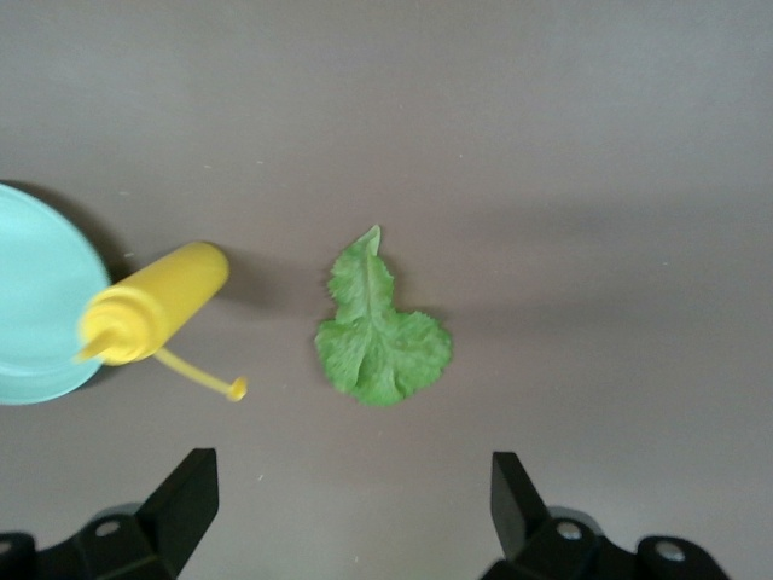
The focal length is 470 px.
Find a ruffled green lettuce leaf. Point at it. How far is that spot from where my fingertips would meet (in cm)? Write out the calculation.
Where the fingertips would meet: at (358, 462), depth: about 16.4 cm
Ruffled green lettuce leaf: at (376, 332), depth: about 41.9 cm
Forward = object depth - fingertip depth = 41.9 - 16.4 = 25.5 cm
Right of the fingertips: about -0.1 cm
Down from the fingertips: about -2.3 cm
Distance = sqrt(forward^2 + right^2 + down^2) = sqrt(25.5^2 + (-0.1)^2 + (-2.3)^2) = 25.6 cm
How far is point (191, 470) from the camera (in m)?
0.13
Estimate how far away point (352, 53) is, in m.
0.36
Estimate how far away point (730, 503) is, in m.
0.51
